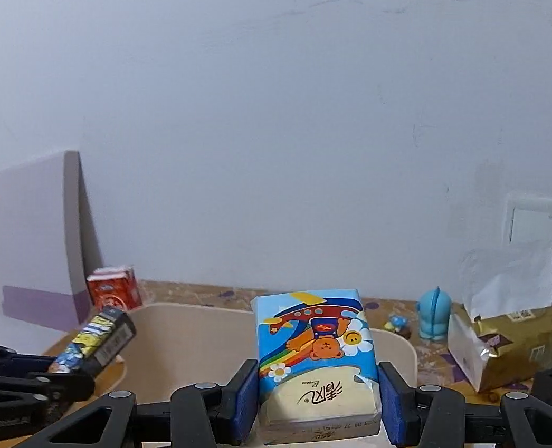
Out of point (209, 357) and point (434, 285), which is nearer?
point (209, 357)

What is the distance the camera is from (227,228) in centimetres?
66.6

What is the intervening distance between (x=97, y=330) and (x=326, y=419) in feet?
0.64

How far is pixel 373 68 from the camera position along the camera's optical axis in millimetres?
506

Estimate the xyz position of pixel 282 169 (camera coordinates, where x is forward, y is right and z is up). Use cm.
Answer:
(59.9, 0.8, 8.3)

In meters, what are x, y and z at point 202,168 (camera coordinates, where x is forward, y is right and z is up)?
(0.651, -0.123, 0.095)

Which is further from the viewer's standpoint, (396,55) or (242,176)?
(242,176)

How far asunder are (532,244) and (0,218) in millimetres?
1100

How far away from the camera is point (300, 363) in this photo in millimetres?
124

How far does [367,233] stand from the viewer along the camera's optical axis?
57.6 centimetres

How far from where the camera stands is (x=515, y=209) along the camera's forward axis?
18.82 inches

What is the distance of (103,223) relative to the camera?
2.549 feet

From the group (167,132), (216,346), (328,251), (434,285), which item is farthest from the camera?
(167,132)

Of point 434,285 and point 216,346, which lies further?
point 434,285

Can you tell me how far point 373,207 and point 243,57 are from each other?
303 millimetres

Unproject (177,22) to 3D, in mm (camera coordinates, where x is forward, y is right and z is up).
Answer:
(591, -172, 343)

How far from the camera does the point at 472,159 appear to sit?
0.49m

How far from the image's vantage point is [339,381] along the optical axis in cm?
11.7

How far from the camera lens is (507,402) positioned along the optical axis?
76mm

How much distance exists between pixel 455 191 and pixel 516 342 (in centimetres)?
23.9

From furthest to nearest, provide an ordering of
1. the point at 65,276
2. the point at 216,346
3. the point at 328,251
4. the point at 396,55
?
the point at 65,276 > the point at 328,251 > the point at 396,55 > the point at 216,346

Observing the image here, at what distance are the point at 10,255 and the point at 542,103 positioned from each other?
111.5 cm

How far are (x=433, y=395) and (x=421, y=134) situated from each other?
47.8 cm
